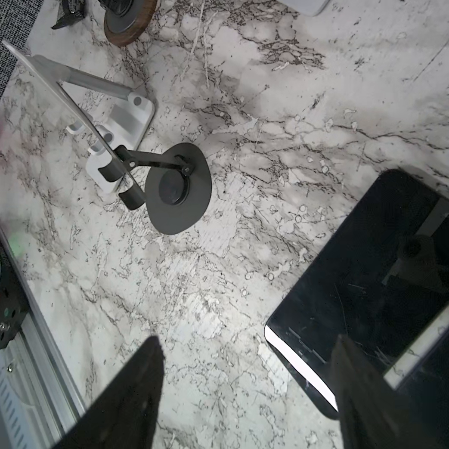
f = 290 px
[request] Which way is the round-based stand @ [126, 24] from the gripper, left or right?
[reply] left
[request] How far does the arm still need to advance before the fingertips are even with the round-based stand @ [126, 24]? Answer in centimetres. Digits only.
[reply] 34.5
